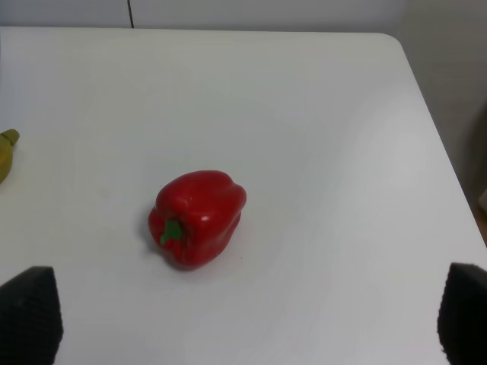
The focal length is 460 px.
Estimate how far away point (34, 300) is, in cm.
10.3
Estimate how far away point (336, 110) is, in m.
0.568
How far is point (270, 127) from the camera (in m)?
0.548
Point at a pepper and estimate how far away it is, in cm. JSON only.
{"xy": [195, 214], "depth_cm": 37.3}
